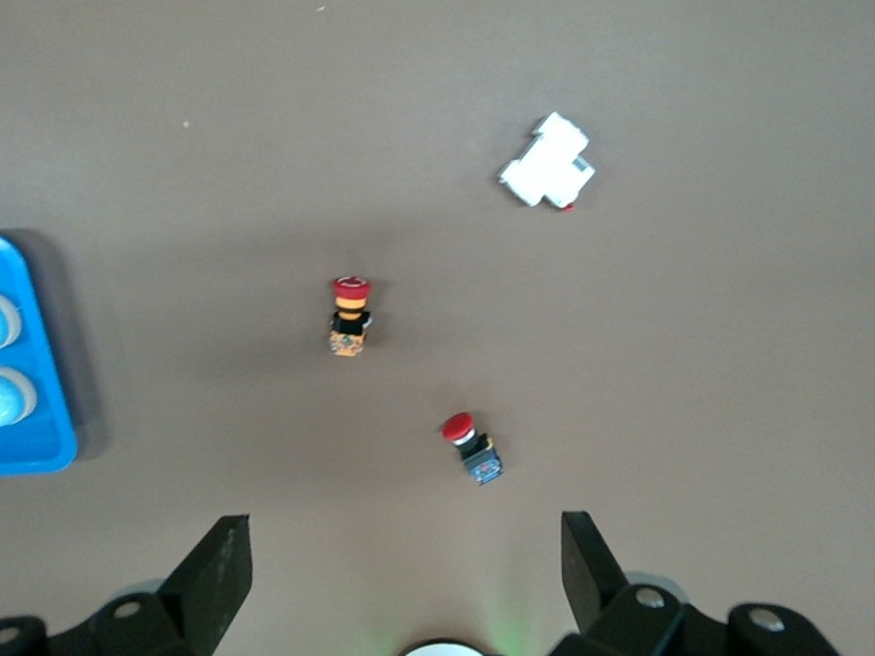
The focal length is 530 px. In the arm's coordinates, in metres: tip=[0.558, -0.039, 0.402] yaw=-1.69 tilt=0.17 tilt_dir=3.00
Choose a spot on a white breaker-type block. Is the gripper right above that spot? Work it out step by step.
White breaker-type block: at (551, 171)
Going straight down, the gripper lands at: (427, 277)
Offset right in the image: about 0.117 m
Offset up in the image: about 0.105 m
Image right, in the arm's axes = (cos(yaw), sin(yaw)) = (cos(-1.69), sin(-1.69)) = (-0.119, -0.993)
Image up, in the arm's axes = (-sin(yaw), cos(yaw)) = (0.993, -0.119)
Move = offset right * image right + offset up * image up = 0.117 * (-0.119, -0.993) + 0.105 * (0.993, -0.119) = (0.090, -0.129) m
New position = tip + move = (0.558, -0.039) + (0.090, -0.129) = (0.648, -0.168) m
Distance to move = sqrt(0.090^2 + (-0.129)^2) = 0.157 m
Lined up (within 0.02 m)? 0.157 >= 0.02, so no
